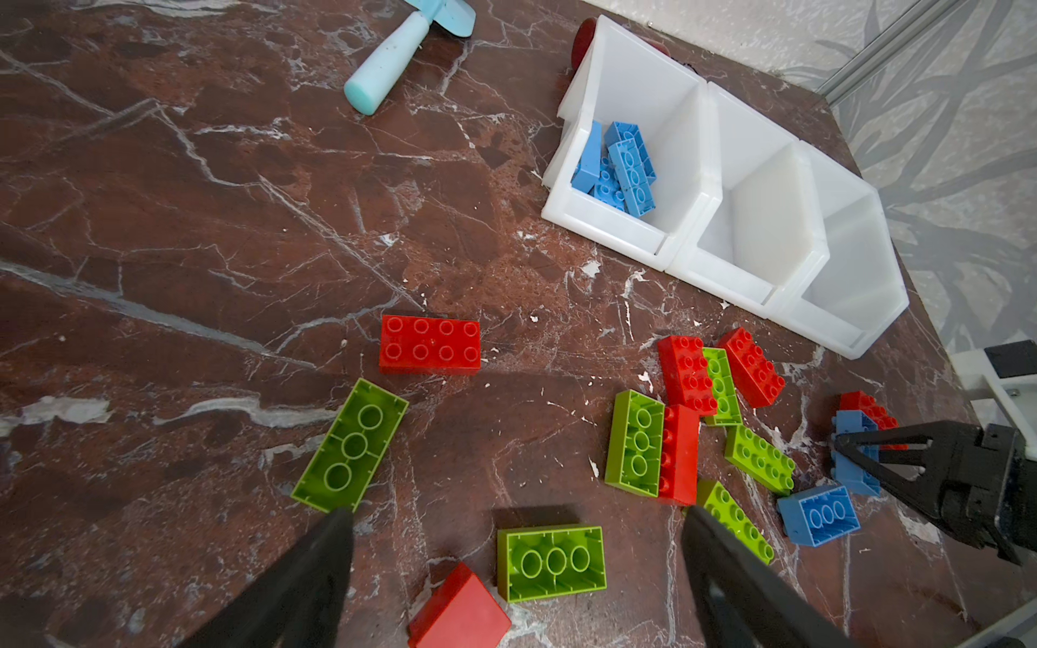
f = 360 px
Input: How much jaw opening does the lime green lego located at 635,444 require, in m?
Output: around 0.040 metres
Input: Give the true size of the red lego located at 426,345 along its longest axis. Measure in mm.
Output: around 62 millimetres
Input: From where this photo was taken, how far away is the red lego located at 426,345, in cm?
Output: around 23.4 centimetres
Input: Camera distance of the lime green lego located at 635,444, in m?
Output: around 0.260 metres
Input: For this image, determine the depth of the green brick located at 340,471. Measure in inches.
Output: around 7.7 inches
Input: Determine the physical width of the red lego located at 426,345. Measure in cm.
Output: around 3.4 centimetres
